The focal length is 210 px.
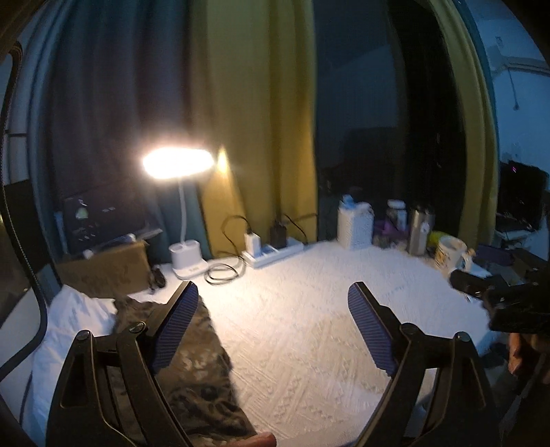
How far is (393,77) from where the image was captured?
0.773 metres

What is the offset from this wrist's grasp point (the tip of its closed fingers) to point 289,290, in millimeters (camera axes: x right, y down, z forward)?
(38, 116, 364)

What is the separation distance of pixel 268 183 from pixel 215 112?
26.1 centimetres

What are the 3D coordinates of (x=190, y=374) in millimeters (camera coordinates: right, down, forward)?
(-118, 210, 230)

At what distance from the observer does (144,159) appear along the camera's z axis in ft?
1.488

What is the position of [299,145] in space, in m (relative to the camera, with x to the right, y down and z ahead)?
(0.073, -0.231, 0.559)

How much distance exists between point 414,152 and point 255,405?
119.6cm

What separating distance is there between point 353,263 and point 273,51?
0.664 m

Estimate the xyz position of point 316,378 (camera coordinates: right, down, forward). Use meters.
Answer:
(0.066, 0.235, 0.264)

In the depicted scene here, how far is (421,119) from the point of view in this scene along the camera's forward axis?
31.95 inches

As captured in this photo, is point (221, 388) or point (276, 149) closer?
point (221, 388)

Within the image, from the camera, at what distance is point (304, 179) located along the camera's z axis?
60.4 cm

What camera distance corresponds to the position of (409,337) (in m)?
0.060

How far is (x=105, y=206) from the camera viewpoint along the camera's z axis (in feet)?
1.391

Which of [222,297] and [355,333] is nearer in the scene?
[355,333]

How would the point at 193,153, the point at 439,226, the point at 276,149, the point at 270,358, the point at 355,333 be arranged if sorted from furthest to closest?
the point at 439,226 → the point at 276,149 → the point at 193,153 → the point at 355,333 → the point at 270,358

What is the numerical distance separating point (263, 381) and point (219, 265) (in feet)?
1.303

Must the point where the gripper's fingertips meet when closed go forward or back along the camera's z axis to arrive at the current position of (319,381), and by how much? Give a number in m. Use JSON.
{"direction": "forward", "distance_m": 0.126}

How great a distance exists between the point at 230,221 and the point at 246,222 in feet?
0.158

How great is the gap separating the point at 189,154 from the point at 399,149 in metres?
0.916

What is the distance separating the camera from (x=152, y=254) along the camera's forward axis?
0.574m

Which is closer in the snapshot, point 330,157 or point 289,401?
point 289,401

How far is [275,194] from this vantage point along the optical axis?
64.9cm

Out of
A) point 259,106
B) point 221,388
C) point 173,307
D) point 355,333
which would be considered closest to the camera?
point 173,307

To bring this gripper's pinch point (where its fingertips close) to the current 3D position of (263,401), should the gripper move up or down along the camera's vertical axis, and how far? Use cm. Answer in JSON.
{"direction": "down", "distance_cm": 21.7}

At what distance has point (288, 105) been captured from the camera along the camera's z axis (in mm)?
515

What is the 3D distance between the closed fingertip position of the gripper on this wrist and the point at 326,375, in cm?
25.5
